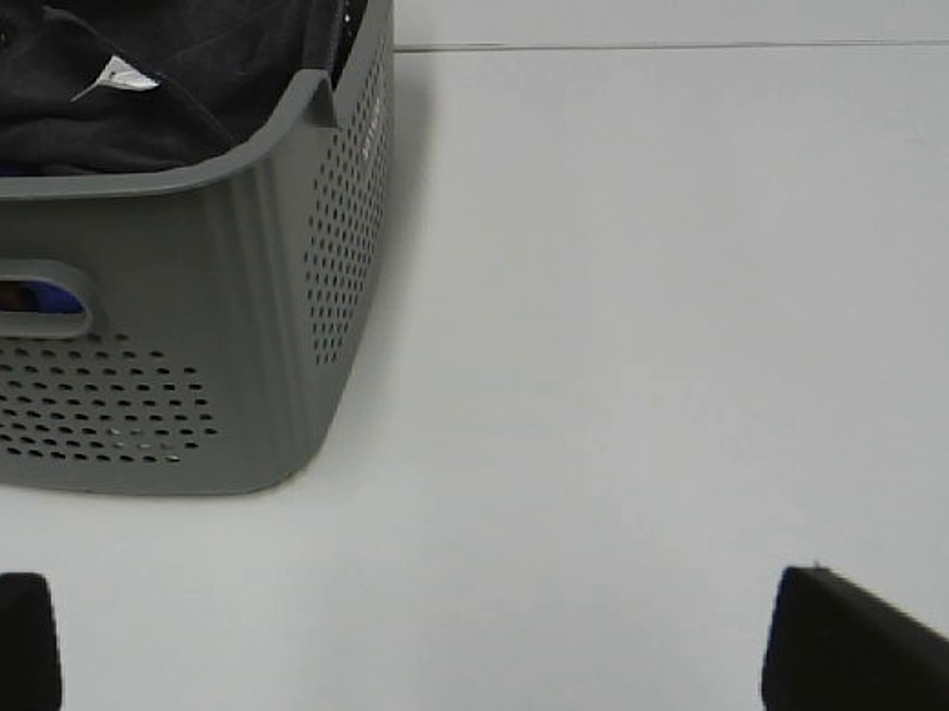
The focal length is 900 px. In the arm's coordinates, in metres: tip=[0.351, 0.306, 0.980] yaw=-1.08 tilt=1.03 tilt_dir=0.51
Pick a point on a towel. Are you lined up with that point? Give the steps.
Towel: pixel (228, 82)
Where the gripper would land if lowered straight down: below the picture
Offset right in the picture ≈ -0.091 m
Offset up in the picture ≈ 0.342 m
Picture right, in the arm's axes = (cos(yaw), sin(yaw)) = (cos(-1.08), sin(-1.08)) = (0.471, -0.882)
Picture up, in the arm's axes = (-sin(yaw), cos(yaw)) = (0.882, 0.471)
Move = offset right · picture right + offset up · picture up = -0.091 · (0.471, -0.882) + 0.342 · (0.882, 0.471) = (0.259, 0.241) m
New position = tip + move = (0.351, 0.306) + (0.259, 0.241) = (0.610, 0.547) m
Length of the move = √(0.259² + 0.241²) = 0.354 m
Lined up (within 0.02 m)? 0.354 ≥ 0.02, so no
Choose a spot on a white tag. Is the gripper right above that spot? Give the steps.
White tag: pixel (121, 75)
Where the gripper would land if lowered straight down: below the picture
Offset right in the picture ≈ -0.136 m
Offset up in the picture ≈ 0.324 m
Picture right, in the arm's axes = (cos(yaw), sin(yaw)) = (cos(-1.08), sin(-1.08)) = (0.471, -0.882)
Picture up, in the arm's axes = (-sin(yaw), cos(yaw)) = (0.882, 0.471)
Move = offset right · picture right + offset up · picture up = -0.136 · (0.471, -0.882) + 0.324 · (0.882, 0.471) = (0.222, 0.273) m
New position = tip + move = (0.351, 0.306) + (0.222, 0.273) = (0.573, 0.579) m
Length of the move = √(0.222² + 0.273²) = 0.352 m
Lined up (within 0.02 m)? 0.352 ≥ 0.02, so no
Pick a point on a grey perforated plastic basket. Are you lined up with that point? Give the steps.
Grey perforated plastic basket: pixel (199, 347)
Where the gripper would land if lowered straight down: below the picture
Offset right in the picture ≈ -0.082 m
Offset up in the picture ≈ 0.174 m
Picture right, in the arm's axes = (cos(yaw), sin(yaw)) = (cos(-1.08), sin(-1.08)) = (0.471, -0.882)
Picture up, in the arm's axes = (-sin(yaw), cos(yaw)) = (0.882, 0.471)
Move = offset right · picture right + offset up · picture up = -0.082 · (0.471, -0.882) + 0.174 · (0.882, 0.471) = (0.115, 0.154) m
New position = tip + move = (0.351, 0.306) + (0.115, 0.154) = (0.466, 0.460) m
Length of the move = √(0.115² + 0.154²) = 0.192 m
Lined up (within 0.02 m)? 0.192 ≥ 0.02, so no
